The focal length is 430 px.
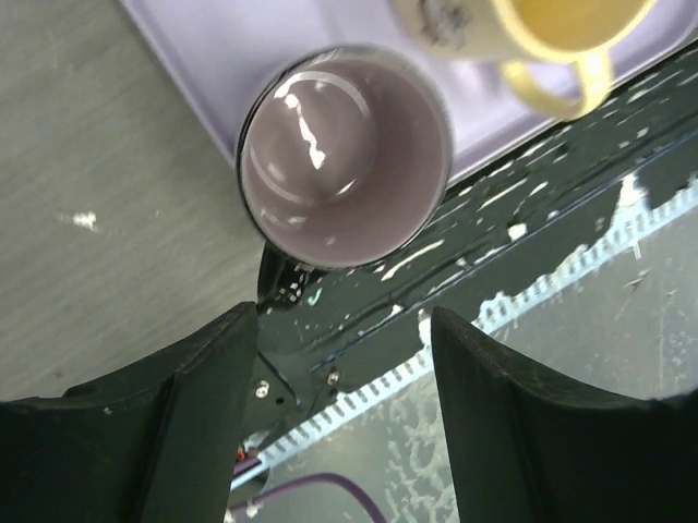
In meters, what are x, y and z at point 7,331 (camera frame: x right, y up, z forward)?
(-0.200, -0.040, 0.246)

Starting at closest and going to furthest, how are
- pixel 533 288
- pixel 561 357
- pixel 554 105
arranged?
pixel 554 105, pixel 533 288, pixel 561 357

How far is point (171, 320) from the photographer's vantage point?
0.892 feet

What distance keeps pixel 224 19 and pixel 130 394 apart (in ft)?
0.662

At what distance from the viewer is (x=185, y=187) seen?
240 mm

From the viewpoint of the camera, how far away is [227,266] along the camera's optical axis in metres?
0.267

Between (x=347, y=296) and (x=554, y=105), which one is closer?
(x=554, y=105)

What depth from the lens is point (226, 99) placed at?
22.4cm

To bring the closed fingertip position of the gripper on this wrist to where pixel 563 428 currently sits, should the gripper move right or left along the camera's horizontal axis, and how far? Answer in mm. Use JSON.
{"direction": "right", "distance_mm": 31}

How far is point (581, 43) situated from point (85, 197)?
25.1 centimetres

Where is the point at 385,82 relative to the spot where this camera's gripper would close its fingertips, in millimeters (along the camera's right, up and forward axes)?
(18, 96, 37)

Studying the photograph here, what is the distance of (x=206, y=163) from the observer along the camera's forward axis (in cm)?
23.8

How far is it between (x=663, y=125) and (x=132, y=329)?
0.398 meters

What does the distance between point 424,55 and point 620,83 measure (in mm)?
146

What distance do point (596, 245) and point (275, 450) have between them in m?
0.305

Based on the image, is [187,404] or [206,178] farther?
[206,178]

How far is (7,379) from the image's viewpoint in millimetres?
258

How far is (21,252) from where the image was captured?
23.1 centimetres

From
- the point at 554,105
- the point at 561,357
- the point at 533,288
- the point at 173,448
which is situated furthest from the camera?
the point at 561,357

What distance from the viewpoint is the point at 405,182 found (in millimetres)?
206

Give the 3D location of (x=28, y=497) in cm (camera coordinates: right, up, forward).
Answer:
(-3.6, -2.7, 4.8)

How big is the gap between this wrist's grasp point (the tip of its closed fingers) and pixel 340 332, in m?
0.165

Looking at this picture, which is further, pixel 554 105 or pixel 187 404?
pixel 554 105

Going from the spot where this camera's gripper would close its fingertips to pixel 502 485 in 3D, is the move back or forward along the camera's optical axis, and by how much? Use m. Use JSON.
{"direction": "back", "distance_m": 0.069}

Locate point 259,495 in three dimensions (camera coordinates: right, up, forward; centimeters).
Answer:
(-7.5, -19.3, 35.2)

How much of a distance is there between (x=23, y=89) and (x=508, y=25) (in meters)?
0.219

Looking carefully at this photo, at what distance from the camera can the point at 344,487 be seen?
374 mm
